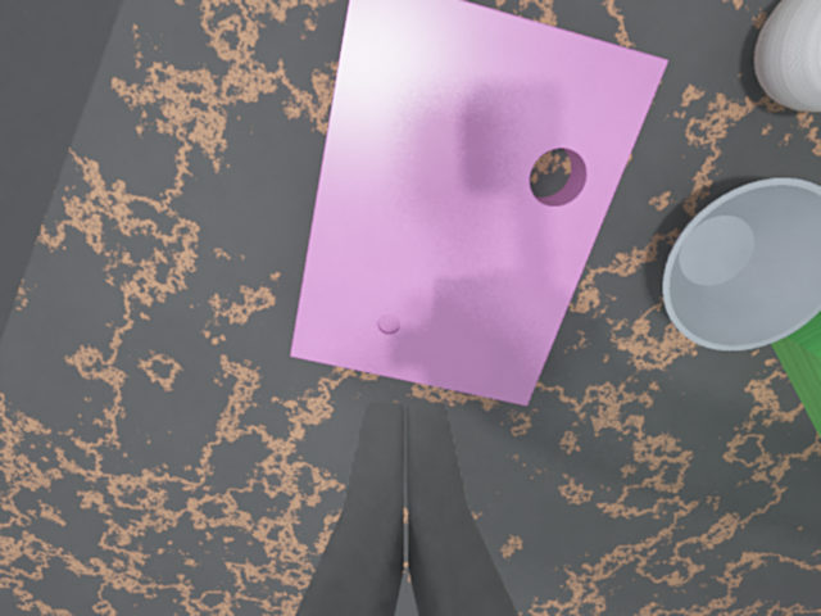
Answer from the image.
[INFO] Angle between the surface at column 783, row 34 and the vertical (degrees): 12 deg
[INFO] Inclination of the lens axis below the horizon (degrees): 67 deg
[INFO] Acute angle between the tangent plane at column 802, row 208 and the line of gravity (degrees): 32 deg
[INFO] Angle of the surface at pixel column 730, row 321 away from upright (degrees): 33 deg
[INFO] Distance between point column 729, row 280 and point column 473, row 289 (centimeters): 14.9 centimetres
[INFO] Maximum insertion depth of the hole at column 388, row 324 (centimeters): 0.3 centimetres
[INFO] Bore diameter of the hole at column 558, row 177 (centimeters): 2.8 centimetres
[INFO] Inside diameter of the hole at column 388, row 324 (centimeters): 1.3 centimetres
